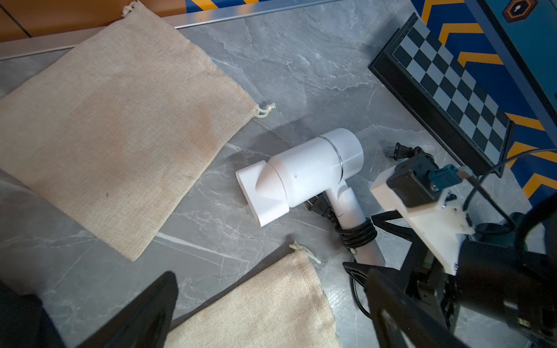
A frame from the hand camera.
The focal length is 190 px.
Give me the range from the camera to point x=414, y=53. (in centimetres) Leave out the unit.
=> 37.2
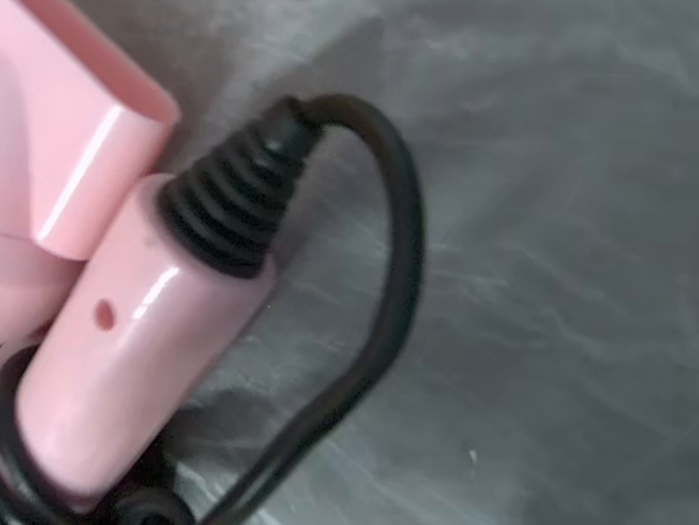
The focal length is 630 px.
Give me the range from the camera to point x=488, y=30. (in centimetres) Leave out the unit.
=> 12.1
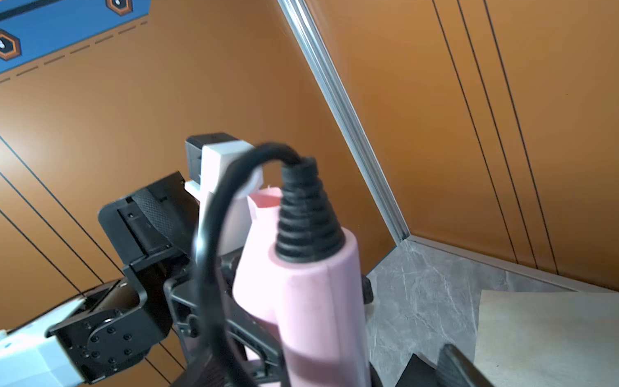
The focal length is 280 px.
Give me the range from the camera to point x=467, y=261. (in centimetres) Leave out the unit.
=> 60.4
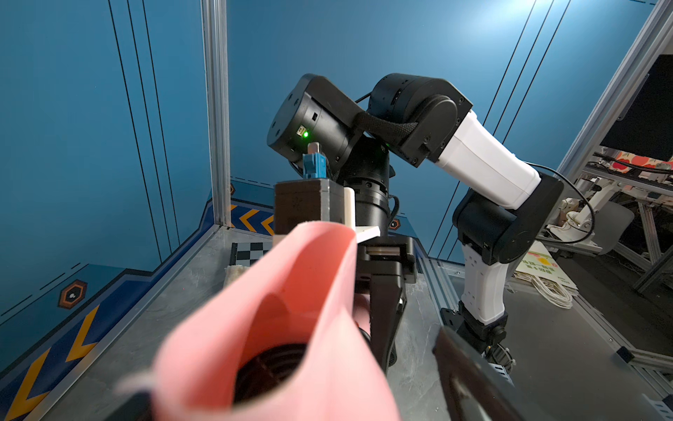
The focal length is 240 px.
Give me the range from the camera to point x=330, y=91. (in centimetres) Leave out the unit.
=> 19.4
